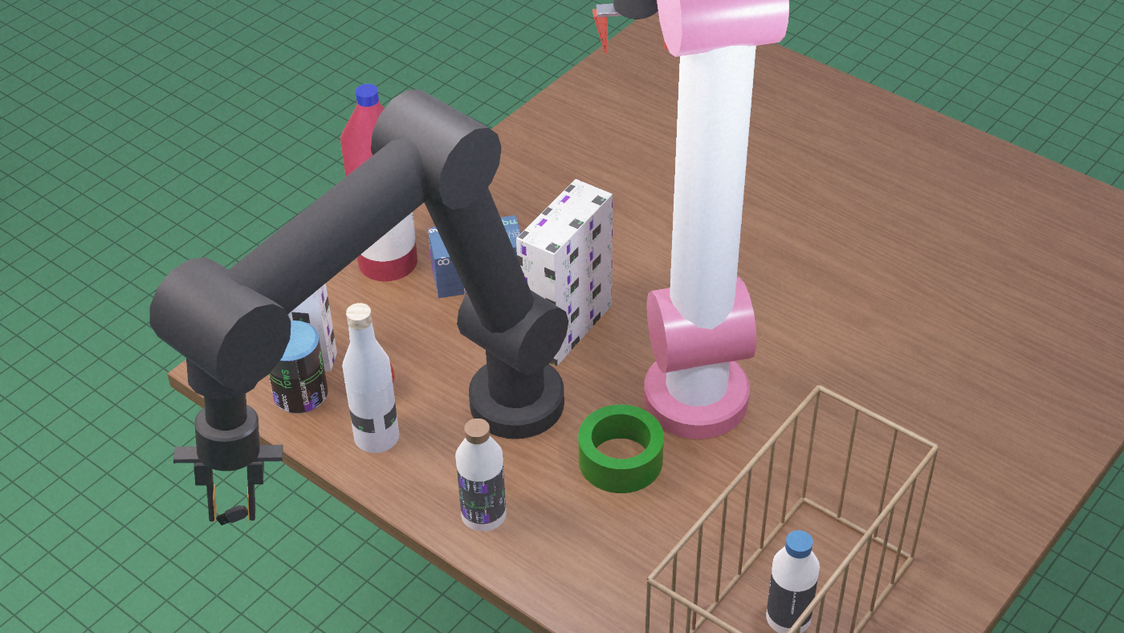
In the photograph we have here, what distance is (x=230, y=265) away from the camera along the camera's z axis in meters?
3.289

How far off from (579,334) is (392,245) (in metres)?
0.300

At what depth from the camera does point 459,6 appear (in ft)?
12.929

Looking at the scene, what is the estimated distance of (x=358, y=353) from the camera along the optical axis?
2.005 metres

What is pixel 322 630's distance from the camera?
8.710ft

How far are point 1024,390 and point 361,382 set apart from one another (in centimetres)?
88.9

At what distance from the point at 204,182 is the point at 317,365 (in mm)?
1465

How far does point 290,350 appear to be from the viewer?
210.0 centimetres

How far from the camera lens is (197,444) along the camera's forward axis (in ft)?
5.622

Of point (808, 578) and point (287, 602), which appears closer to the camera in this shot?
point (808, 578)

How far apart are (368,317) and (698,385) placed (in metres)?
0.439

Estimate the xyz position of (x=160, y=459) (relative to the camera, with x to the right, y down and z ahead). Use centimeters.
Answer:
(-72.9, 25.9, 292.4)

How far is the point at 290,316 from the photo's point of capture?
2.156 meters

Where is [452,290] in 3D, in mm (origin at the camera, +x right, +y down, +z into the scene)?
(-158, -38, 2317)

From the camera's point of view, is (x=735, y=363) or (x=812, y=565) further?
(x=735, y=363)

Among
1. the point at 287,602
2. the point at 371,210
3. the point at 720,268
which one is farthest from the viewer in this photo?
the point at 287,602

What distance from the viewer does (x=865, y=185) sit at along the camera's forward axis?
8.156 feet
